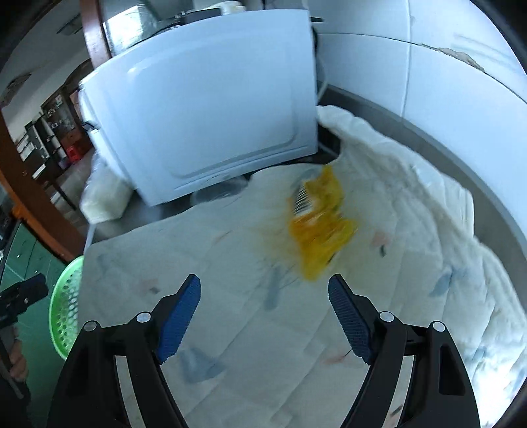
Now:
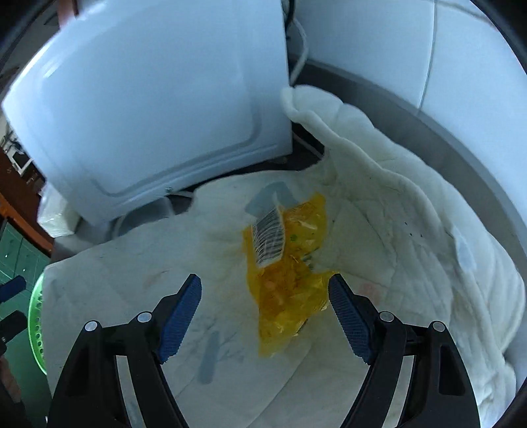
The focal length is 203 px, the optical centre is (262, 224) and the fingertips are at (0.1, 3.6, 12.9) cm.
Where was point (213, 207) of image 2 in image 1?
[266, 185]
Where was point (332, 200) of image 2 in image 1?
[349, 180]
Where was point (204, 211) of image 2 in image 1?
[259, 188]
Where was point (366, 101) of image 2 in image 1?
[367, 115]
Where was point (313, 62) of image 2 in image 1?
[330, 86]
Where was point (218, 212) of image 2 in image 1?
[270, 189]
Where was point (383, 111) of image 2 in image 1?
[378, 120]
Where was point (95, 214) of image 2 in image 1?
[156, 194]
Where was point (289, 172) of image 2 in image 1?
[318, 164]
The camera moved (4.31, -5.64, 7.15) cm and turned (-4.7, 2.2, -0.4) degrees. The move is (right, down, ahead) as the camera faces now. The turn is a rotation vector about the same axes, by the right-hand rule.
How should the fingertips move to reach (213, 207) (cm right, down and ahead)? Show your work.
In image 1: (266, 185)
Lens distortion: small
Corrected for the turn = (266, 185) rotated by (4.7, -2.2, 0.4) degrees = (259, 167)
Parallax in x = 259 − 213 = 46 px
Pixels from centre = 259 − 262 = -3 px
Depth = (focal length × move right − pixels from centre × move ahead) / parallax = (203 × 4.31 − (-3) × 7.15) / 46 = (874.93 − (-21.45)) / 46 = 896.38 / 46 = 19.5 cm
Right of the camera = (x − centre x) × depth / focal length = (213 − 262) × 19.5 / 203 = -4.7 cm
Down from the camera = (y − centre y) × depth / focal length = (207 − 224) × 19.5 / 203 = -1.6 cm
From the fingertips = (right, down, depth) − fingertips = (-4.7, -1.6, 19.5) − (0.1, 3.6, 12.9) = (-4.8, -5.2, 6.6) cm
Would closing now pinch that exact spot? no
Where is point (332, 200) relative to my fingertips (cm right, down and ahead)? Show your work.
In image 1: (349, 180)
Lens distortion: too large to triangulate
Depth by eye ≈ 17.8 cm
Right of the camera ≈ 6.4 cm
Down from the camera ≈ -2.2 cm
From the fingertips = (right, down, depth) − fingertips = (6.4, -2.2, 17.8) − (0.1, 3.6, 12.9) = (6.3, -5.8, 4.9) cm
Would closing now pinch that exact spot? no
